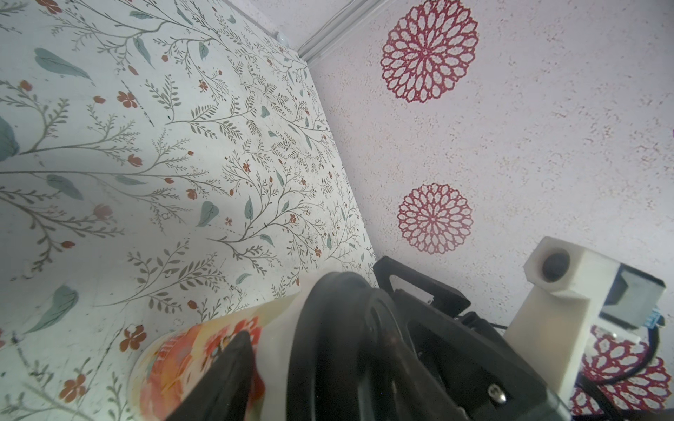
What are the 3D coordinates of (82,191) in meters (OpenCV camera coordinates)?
(-0.175, -0.012, 0.173)

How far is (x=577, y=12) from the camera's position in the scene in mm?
433

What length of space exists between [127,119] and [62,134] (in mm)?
48

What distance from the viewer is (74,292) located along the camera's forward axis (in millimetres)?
156

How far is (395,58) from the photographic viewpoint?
1.955 feet

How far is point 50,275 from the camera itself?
0.492ft

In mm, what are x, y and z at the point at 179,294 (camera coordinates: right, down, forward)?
(-123, 70, 206)

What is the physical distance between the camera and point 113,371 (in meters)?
0.161

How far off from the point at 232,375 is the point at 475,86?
2.156 feet

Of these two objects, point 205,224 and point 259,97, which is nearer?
point 205,224

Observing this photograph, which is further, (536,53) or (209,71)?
(536,53)

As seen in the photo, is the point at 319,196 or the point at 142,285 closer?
the point at 142,285

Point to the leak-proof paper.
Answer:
[280,328]

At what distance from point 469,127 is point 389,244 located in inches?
13.27

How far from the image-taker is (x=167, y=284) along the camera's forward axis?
20.1 cm

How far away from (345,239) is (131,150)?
1.167ft

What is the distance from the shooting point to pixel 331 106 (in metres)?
0.703

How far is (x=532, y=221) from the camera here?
50.6cm
